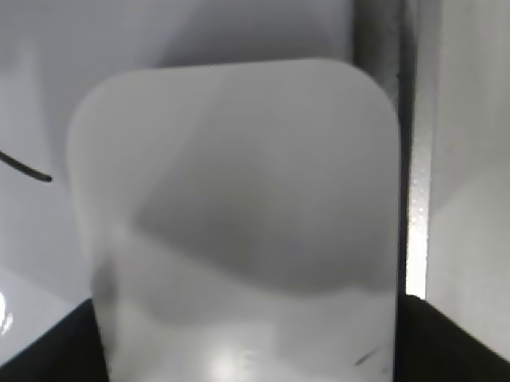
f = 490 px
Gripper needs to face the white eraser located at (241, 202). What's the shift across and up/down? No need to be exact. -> Left by 0cm, up by 4cm.
